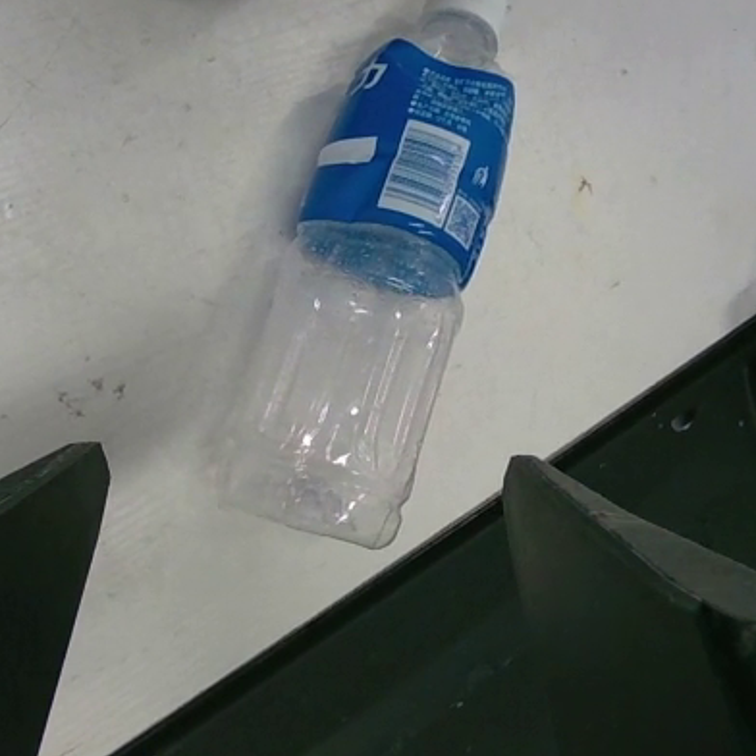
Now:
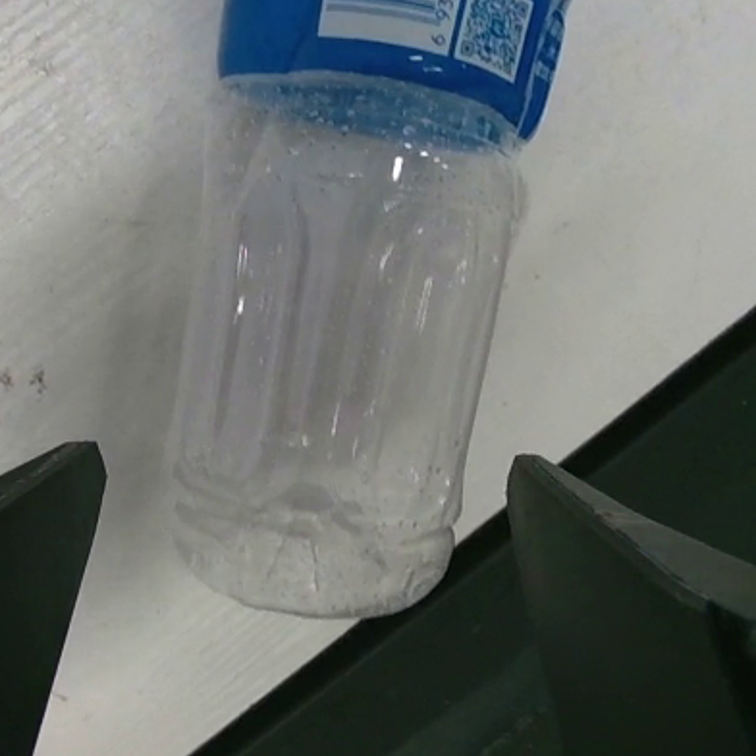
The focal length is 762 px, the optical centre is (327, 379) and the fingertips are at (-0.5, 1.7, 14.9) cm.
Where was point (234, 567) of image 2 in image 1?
[278, 495]
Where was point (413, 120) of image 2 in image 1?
[417, 258]
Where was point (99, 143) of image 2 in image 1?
[200, 248]
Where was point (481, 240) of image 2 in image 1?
[439, 331]
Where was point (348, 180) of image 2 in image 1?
[375, 285]
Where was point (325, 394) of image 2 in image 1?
[350, 392]
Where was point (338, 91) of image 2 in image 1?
[381, 236]
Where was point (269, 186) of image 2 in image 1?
[328, 281]
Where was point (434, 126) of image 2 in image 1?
[427, 263]
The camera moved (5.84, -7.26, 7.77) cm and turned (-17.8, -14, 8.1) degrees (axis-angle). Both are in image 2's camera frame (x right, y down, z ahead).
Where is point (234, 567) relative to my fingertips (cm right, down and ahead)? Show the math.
In image 1: (278, 495)
Lens distortion: small
Corrected for the turn = (278, 495) rotated by (17.8, 14, -8.1) degrees = (467, 248)
Disparity in y = 248 − 567 = -319 px
Pixels from centre = 248 − 379 = -131 px
Depth = (focal length × move down − pixels from centre × move ahead) ÷ disparity = (762 × (-7.26) − (-131) × 7.77) ÷ (-319) = (-5532.12 − (-1017.87)) ÷ (-319) = -4514.25 ÷ (-319) = 14.2 cm
Right of the camera = (x − centre x) × depth ÷ focal length = (234 − 327) × 14.2 ÷ 762 = -1.7 cm
Down from the camera = (y − centre y) × depth ÷ focal length = (567 − 379) × 14.2 ÷ 762 = 3.5 cm
Offset = (right, down, depth) − fingertips = (-1.7, 3.5, 14.2) − (-0.5, 1.7, 14.9) = (-1.2, 1.8, -0.7) cm
Between the fingers? yes
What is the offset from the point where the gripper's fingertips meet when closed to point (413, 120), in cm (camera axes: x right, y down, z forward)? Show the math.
In image 1: (417, 258)
Lens distortion: small
Corrected for the turn = (417, 258) rotated by (17.8, 14, -8.1) degrees = (598, -53)
Disparity in x = 598 − 413 = 185 px
Pixels from centre = 598 − 327 = 271 px
Depth = (focal length × move right − pixels from centre × move ahead) ÷ disparity = (762 × 5.84 − 271 × 7.77) ÷ 185 = (4450.08 − 2105.67) ÷ 185 = 2344.41 ÷ 185 = 12.7 cm
Right of the camera = (x − centre x) × depth ÷ focal length = (413 − 327) × 12.7 ÷ 762 = 1.4 cm
Down from the camera = (y − centre y) × depth ÷ focal length = (120 − 379) × 12.7 ÷ 762 = -4.3 cm
Offset = (right, down, depth) − fingertips = (1.4, -4.3, 12.7) − (-0.5, 1.7, 14.9) = (1.9, -6.0, -2.2) cm
Between the fingers? no
